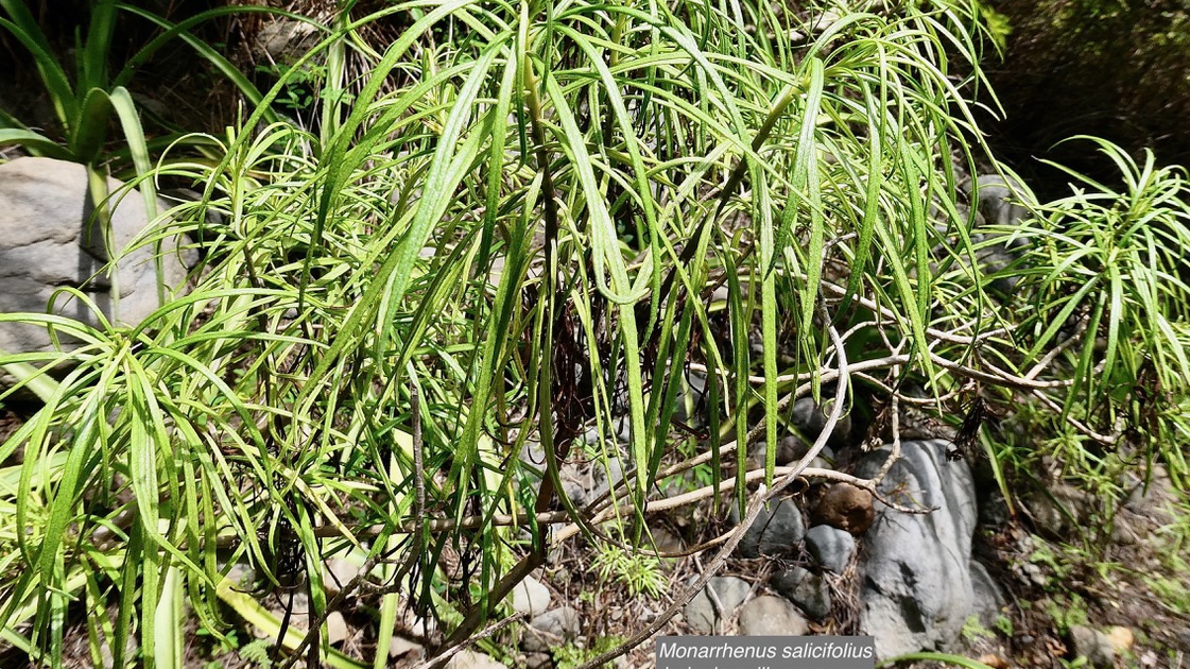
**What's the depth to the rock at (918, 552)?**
about 107.6 cm

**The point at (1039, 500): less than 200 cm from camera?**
yes

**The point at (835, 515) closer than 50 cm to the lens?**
no

